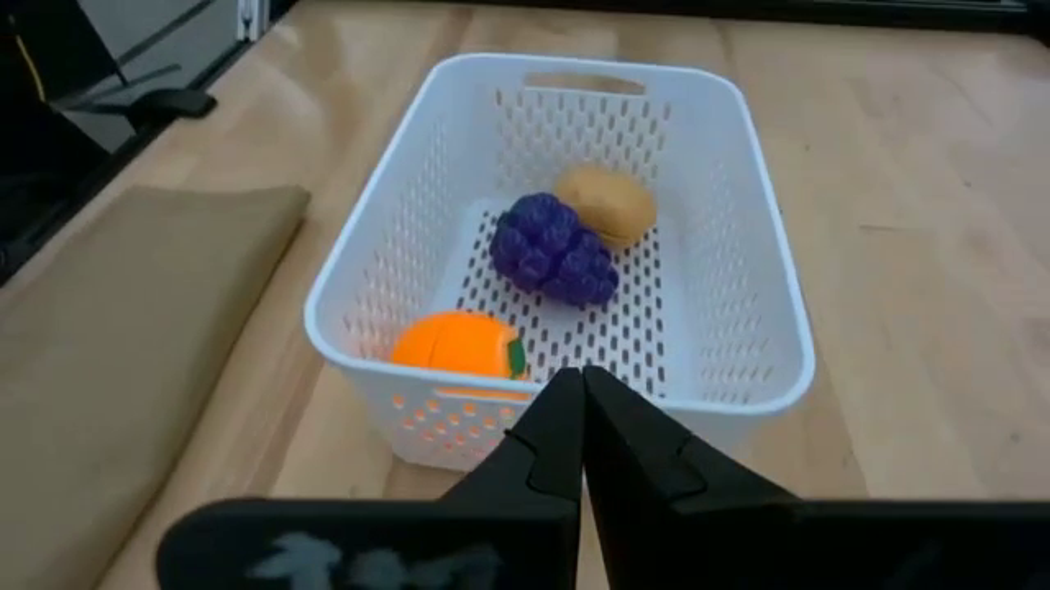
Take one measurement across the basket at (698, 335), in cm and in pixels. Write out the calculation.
True span: about 15.2 cm
Edges: (321, 274), (784, 236)
Apparent span = sqrt((784 - 321)^2 + (274 - 236)^2) = 465 px
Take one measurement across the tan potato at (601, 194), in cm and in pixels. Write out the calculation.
True span: about 5.0 cm
Edges: (572, 167), (643, 233)
Apparent span = sqrt((643 - 572)^2 + (233 - 167)^2) = 97 px
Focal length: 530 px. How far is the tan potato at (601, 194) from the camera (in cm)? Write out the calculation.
Distance = focal length * true span / apparent span = 530 * 5.0 / 97 = 27.3 cm
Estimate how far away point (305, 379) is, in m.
0.24
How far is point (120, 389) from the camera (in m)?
0.21
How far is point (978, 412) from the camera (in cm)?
23.3
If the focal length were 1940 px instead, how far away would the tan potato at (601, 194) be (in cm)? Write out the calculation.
Distance = focal length * true span / apparent span = 1940 * 5.0 / 97 = 100.0 cm
